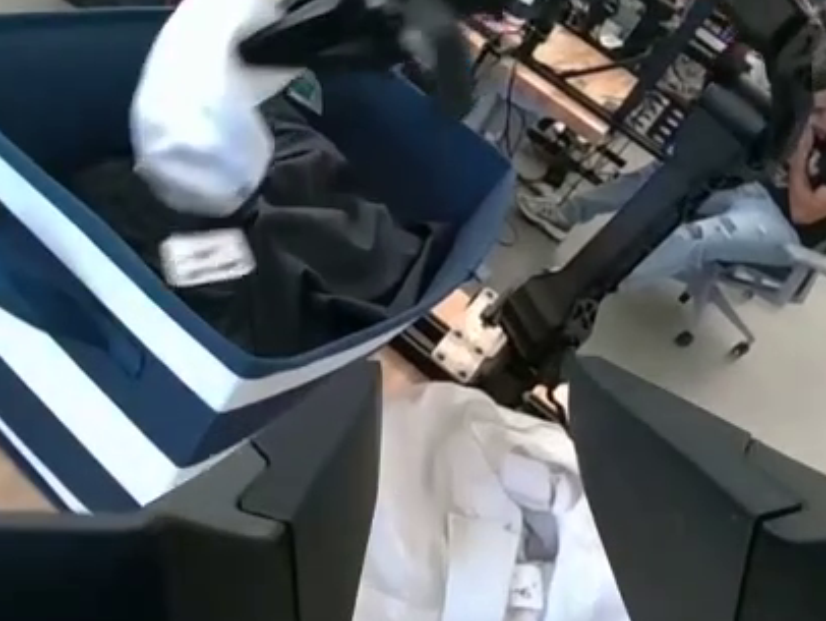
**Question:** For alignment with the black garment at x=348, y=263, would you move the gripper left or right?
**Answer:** left

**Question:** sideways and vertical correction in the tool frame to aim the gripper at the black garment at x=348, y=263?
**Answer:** left: 5cm, down: 10cm

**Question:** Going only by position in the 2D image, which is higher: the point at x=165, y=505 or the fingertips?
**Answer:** the fingertips

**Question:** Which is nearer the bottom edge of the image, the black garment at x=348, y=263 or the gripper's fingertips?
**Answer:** the gripper's fingertips

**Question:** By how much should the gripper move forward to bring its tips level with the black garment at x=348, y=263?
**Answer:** 35cm

